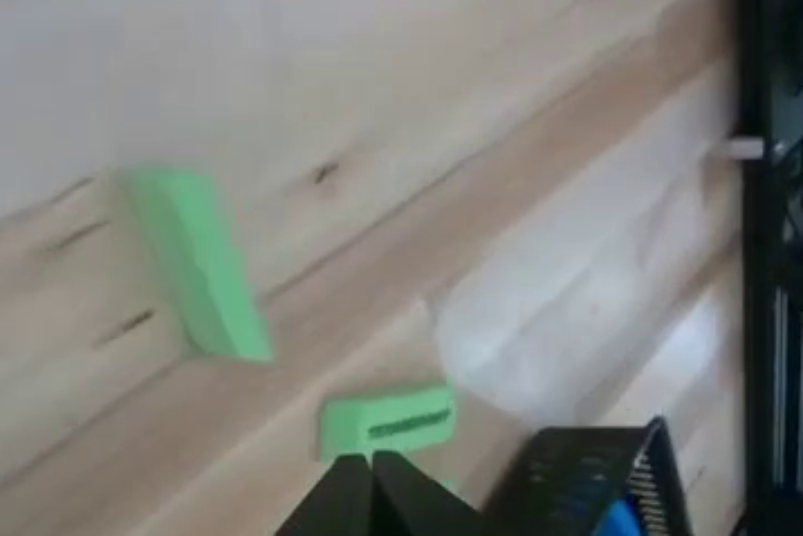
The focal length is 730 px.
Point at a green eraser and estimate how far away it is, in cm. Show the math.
Position in the image: (176, 196)
Edge pixels: (162, 168), (237, 358)
Size in the image = sqrt((237 - 162)^2 + (358 - 168)^2) = 204 px
Real size ≈ 5.3 cm
Distance = focal length * real size / size in the image = 730 * 5.3 / 204 = 19.0 cm
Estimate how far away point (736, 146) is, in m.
0.422
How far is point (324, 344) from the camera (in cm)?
23.5
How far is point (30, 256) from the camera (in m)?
0.167
